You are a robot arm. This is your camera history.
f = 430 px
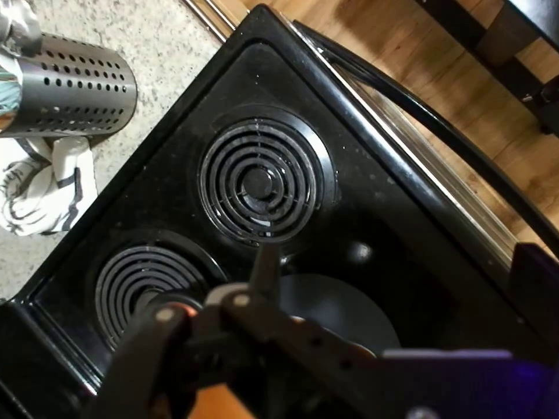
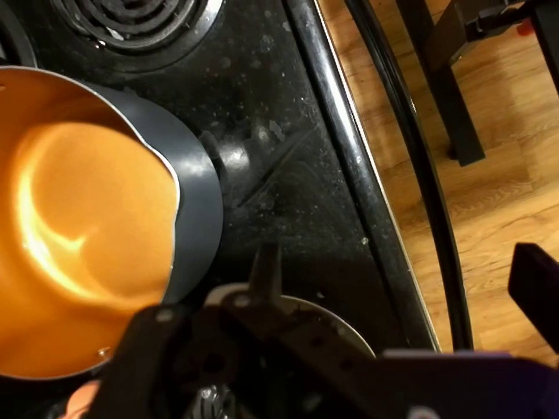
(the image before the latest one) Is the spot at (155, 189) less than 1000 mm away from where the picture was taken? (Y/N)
Y
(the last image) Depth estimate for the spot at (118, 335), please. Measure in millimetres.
390 mm
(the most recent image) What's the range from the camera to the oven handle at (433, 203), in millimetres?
455 mm
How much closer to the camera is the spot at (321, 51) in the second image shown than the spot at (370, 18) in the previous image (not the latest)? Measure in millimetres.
885 mm
